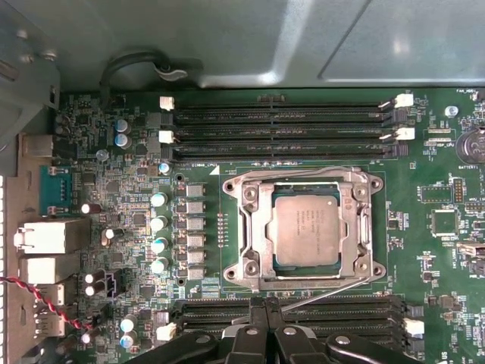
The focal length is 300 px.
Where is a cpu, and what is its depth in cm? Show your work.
Location: (307, 230)
Edges: (266, 234), (339, 228)
Size in pixels = √((339 - 266)² + (234 - 228)²) = 73 px
Real size ≈ 4.5 cm
Distance = focal length · real size / size in pixels = 300 · 4.5 / 73 = 18.5 cm
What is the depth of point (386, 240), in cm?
19.3
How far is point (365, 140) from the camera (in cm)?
19.0
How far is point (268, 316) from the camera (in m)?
0.123
